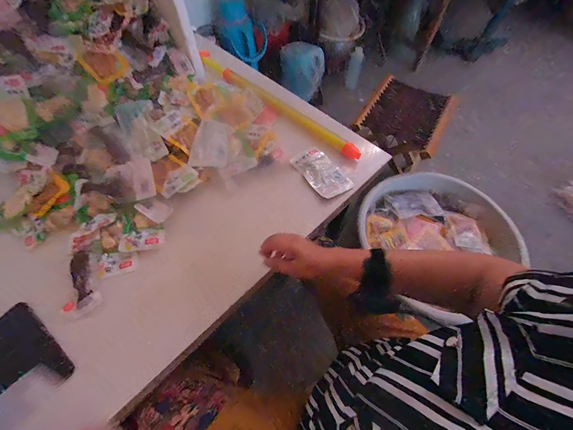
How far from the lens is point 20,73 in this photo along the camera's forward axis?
0.56 m

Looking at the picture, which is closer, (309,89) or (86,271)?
(86,271)

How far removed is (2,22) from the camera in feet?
1.84

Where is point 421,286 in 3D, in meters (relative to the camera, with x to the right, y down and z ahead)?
(0.185, 0.098, 0.354)

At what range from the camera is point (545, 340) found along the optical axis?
0.19m

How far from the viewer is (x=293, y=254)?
0.39 meters

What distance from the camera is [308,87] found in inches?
49.92

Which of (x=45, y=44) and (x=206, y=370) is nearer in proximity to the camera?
(x=206, y=370)

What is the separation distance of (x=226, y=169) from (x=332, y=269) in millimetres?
314

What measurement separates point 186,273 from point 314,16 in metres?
1.28

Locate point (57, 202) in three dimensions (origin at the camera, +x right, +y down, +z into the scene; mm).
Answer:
(-463, -26, 523)

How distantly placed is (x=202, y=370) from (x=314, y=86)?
1253 mm

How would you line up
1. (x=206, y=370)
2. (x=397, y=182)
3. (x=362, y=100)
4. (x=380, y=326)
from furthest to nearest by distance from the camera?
(x=362, y=100) → (x=397, y=182) → (x=206, y=370) → (x=380, y=326)

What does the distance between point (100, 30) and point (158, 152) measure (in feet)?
1.07

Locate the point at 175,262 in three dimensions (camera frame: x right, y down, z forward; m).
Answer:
(-0.201, 0.086, 0.467)

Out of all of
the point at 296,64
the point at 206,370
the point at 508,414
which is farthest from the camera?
the point at 296,64

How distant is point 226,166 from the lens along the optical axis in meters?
0.56

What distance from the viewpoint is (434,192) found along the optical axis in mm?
928

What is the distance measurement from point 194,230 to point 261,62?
1.08 m

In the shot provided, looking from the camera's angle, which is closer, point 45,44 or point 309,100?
point 45,44

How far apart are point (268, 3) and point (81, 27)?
2.621 feet

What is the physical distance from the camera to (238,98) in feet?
2.15

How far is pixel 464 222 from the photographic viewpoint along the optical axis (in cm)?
86.6
